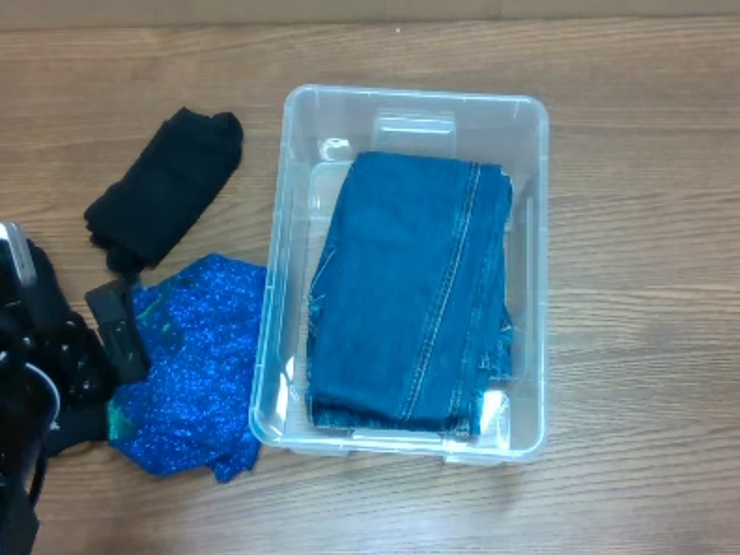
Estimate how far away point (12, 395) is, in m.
0.497
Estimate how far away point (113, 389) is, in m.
0.562
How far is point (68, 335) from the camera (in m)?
0.537
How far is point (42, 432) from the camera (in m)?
0.508
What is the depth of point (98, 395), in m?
0.561
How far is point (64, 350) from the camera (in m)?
0.542
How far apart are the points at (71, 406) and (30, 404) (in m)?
0.062
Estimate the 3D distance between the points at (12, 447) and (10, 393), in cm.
4.0
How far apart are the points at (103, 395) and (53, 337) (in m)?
0.052
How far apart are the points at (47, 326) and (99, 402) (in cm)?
6.3
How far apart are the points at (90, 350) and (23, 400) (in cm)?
5.7
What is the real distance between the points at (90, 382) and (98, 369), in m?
0.012
